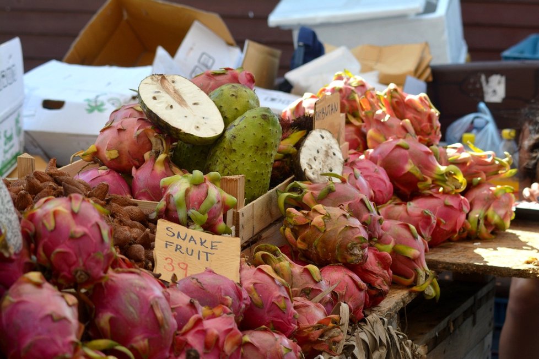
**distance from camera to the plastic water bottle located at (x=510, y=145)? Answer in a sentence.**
It's roughly 2.36 m from the lens.

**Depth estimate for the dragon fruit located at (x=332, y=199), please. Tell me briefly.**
Around 1.32 m.

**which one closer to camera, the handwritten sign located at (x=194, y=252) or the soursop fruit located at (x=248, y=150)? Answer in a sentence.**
That's the handwritten sign.

